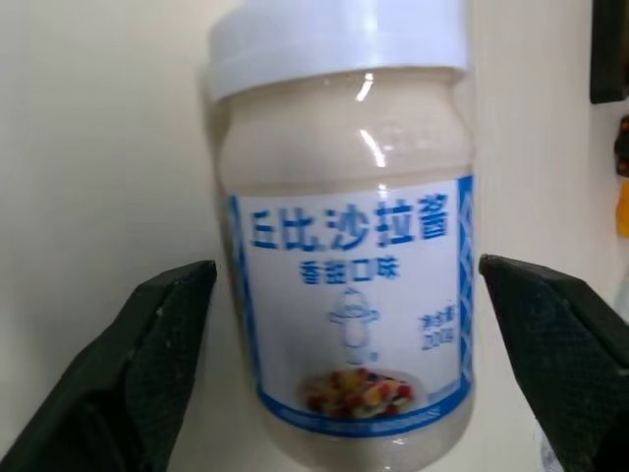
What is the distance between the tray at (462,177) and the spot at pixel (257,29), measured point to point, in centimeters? not in this picture
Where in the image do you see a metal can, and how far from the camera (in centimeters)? not in frame
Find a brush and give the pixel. not in frame
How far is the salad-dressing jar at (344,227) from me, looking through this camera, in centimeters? 7.1 cm
